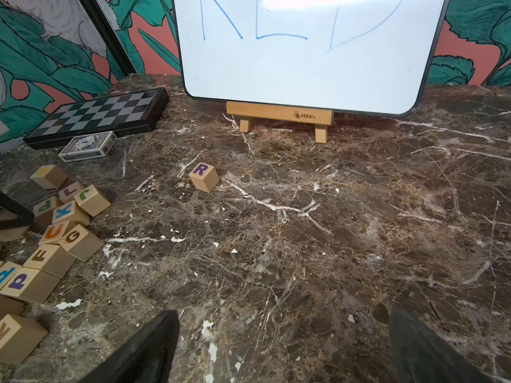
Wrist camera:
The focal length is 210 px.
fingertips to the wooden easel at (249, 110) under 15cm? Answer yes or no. No
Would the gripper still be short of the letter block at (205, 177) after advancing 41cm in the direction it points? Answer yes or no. No
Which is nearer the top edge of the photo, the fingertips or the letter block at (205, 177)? The letter block at (205, 177)
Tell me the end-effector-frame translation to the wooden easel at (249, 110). Left: 5.7cm, up: 4.6cm, forward: 34.3cm
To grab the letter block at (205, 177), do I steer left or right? Left
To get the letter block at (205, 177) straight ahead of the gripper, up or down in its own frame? Down
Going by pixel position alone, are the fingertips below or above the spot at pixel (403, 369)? Above
